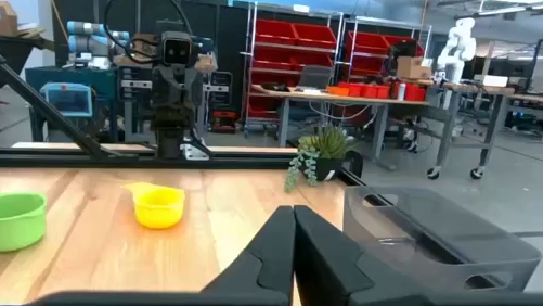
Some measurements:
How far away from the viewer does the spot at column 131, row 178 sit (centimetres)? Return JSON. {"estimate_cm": 64.5}
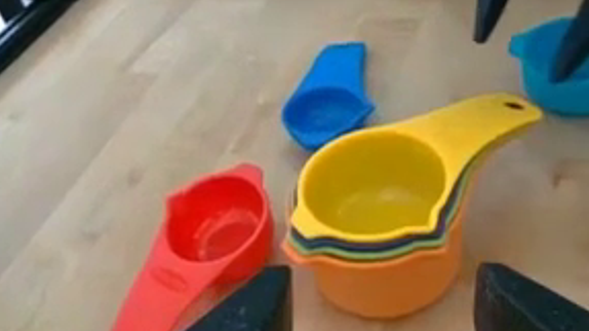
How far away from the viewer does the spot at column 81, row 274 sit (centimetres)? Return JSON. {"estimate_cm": 39.9}
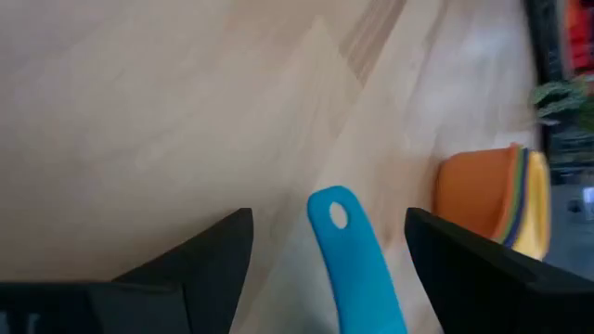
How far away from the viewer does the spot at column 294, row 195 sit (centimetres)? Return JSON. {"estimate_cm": 12.3}
